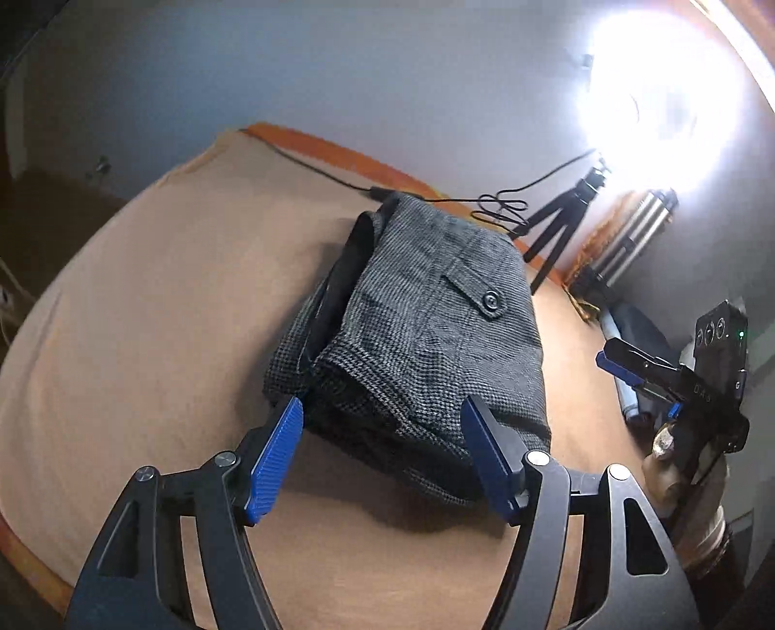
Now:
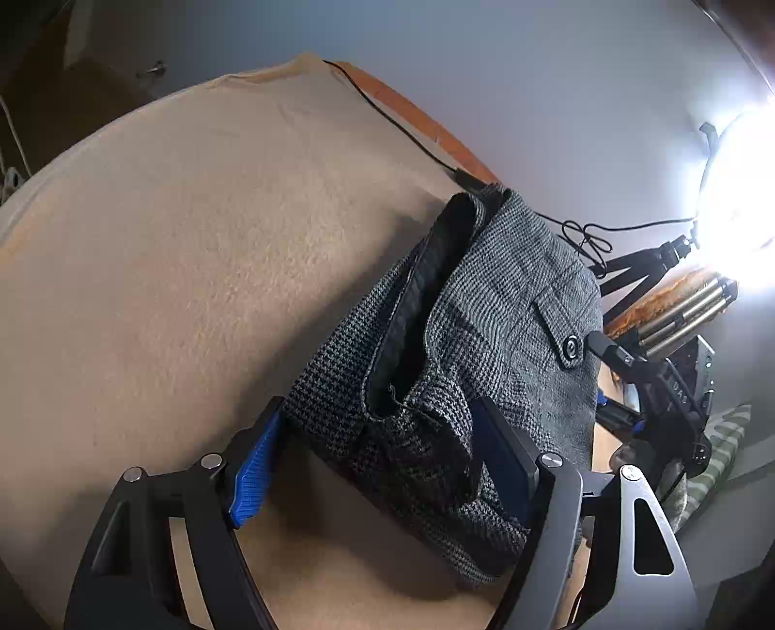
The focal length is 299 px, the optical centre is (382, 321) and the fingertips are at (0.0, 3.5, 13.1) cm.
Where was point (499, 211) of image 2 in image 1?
[392, 216]
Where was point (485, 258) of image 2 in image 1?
[388, 255]
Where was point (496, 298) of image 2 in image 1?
[404, 282]
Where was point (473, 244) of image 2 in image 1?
[376, 248]
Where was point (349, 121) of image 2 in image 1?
[270, 179]
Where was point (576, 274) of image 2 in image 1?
[481, 240]
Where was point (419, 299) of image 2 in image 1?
[339, 297]
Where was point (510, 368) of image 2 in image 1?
[426, 329]
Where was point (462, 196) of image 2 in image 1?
[364, 214]
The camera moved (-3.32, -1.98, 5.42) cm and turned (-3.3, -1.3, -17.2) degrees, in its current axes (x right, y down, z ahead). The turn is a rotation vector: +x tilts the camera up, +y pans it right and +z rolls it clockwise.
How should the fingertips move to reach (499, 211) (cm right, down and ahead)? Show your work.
Same point in image 1: (392, 216)
Lens distortion: too large to triangulate
Depth by eye ≈ 17.7 cm
Right of the camera ≈ 7.8 cm
Down from the camera ≈ -7.3 cm
Offset = (right, down, depth) - fingertips = (7.8, -7.3, 17.7) - (0.0, 3.5, 13.1) = (7.8, -10.8, 4.6) cm
Between the fingers? no
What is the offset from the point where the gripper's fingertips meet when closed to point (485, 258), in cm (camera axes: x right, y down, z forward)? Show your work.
Same point in image 1: (388, 255)
Lens distortion: too large to triangulate
Depth by eye ≈ 16.1 cm
Right of the camera ≈ 5.9 cm
Down from the camera ≈ -3.6 cm
Offset = (right, down, depth) - fingertips = (5.9, -3.6, 16.1) - (0.0, 3.5, 13.1) = (5.9, -7.1, 3.0) cm
Between the fingers? no
